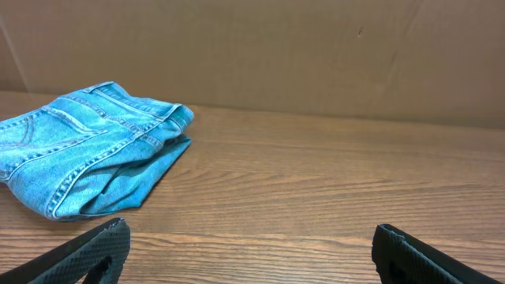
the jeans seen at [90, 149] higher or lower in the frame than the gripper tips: higher
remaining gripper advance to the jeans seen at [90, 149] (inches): 8.0
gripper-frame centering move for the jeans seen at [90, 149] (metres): 0.198 to the left and 0.071 down
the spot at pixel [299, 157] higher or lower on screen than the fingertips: higher
